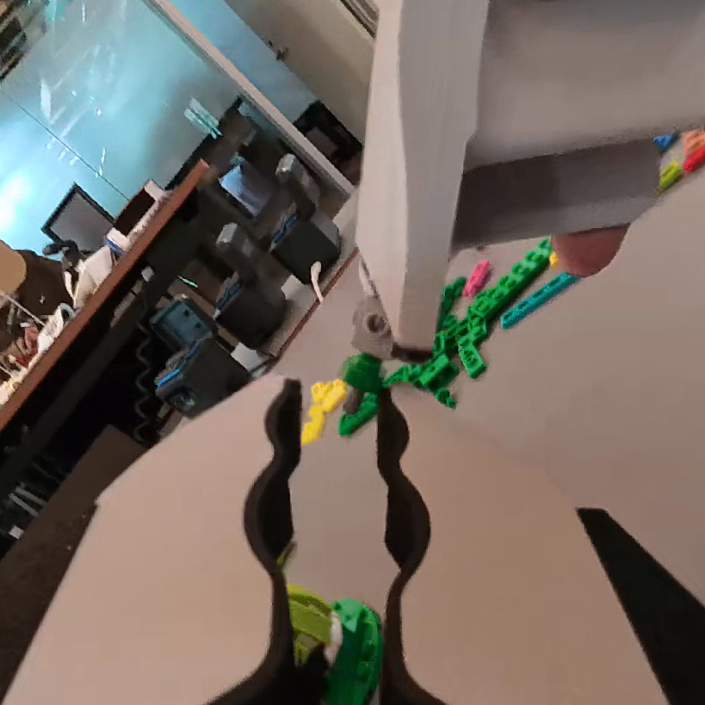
Q1. Order the point at (597,690) and the point at (111,194) by distance to the camera: which is closest? Format: JSON
A1. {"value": "point at (597,690)"}

Q2. Order the point at (628,23) and the point at (349,538) by distance to the camera: which is closest? Format: JSON
A2. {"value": "point at (628,23)"}

Q3. If I'm looking through this camera, how far away is the point at (504,300)? Measure in cm. Format: JSON
A3. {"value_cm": 32.4}

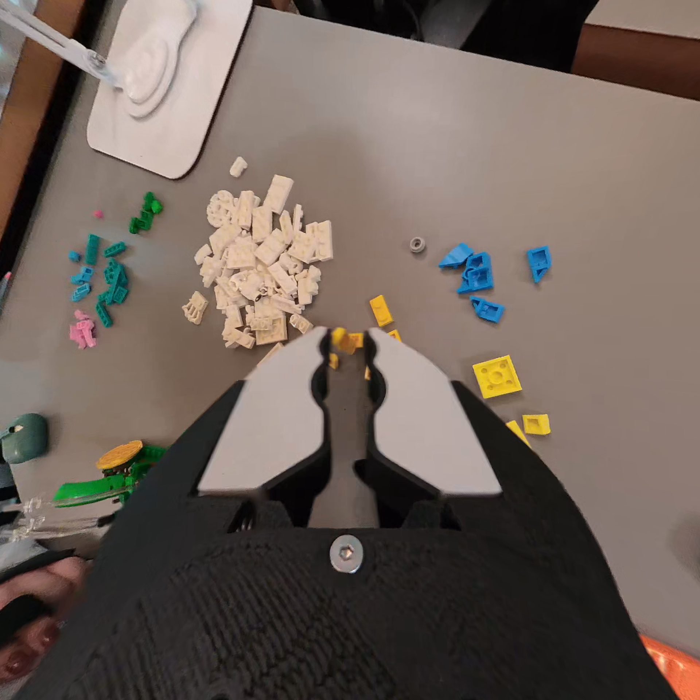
Q4. Order the point at (266,81) and the point at (313,315) by distance to the camera: which is closest? Format: JSON
A4. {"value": "point at (313,315)"}

Q5. Order the point at (540,367) and the point at (498,16) by distance to the camera: which is closest? Format: JSON
A5. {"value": "point at (540,367)"}

Q6. If I'm looking through this camera, how far away is the point at (72,267)? Measure in cm. Format: JSON
A6. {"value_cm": 34.5}

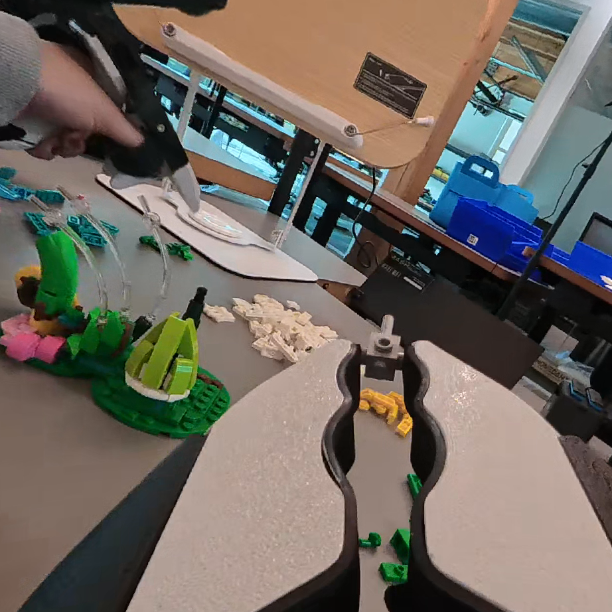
Q7. Order the point at (368,289) and the point at (426,161) by distance to the camera: which is closest? Format: JSON
A7. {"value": "point at (368,289)"}

Q8. Order the point at (84,62) and the point at (603,295) by distance to the camera: which is closest? Format: JSON
A8. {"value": "point at (84,62)"}

Q9. If I'm looking through this camera, how far away is the point at (204,220)? Measure in cm. Format: JSON
A9. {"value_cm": 63.8}

